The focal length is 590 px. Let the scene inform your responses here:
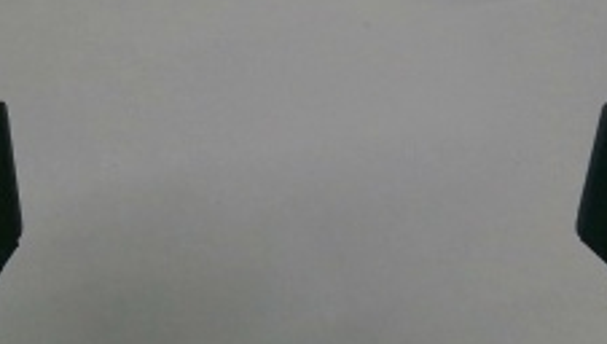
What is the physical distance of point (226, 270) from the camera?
0.569 ft

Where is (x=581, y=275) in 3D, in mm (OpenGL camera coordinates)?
(89, -33, -197)

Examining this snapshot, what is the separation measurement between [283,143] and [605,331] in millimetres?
115

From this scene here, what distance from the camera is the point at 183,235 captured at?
17.6cm

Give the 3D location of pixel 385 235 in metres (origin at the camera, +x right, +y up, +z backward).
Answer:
(0.026, -0.020, -0.190)

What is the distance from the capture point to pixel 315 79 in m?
0.220

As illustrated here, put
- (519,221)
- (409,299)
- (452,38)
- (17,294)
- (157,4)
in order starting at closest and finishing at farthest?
(17,294) < (409,299) < (519,221) < (157,4) < (452,38)

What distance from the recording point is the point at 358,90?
221 mm

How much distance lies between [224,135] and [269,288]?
5.5 cm

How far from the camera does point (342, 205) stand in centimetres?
19.3

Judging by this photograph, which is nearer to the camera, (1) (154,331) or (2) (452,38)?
(1) (154,331)

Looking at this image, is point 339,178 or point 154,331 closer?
point 154,331

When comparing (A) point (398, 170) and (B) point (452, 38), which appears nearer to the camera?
(A) point (398, 170)

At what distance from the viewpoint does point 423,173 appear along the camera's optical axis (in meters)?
0.206

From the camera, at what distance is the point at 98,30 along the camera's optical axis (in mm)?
212

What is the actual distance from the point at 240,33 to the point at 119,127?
0.064 m

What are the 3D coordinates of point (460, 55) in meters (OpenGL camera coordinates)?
(0.064, 0.048, -0.242)

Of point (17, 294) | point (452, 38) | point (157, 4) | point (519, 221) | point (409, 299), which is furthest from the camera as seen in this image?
point (452, 38)

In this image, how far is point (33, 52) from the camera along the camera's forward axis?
200 mm

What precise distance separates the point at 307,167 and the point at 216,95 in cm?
4.2

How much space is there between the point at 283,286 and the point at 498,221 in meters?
0.078

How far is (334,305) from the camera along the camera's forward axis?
0.572 ft
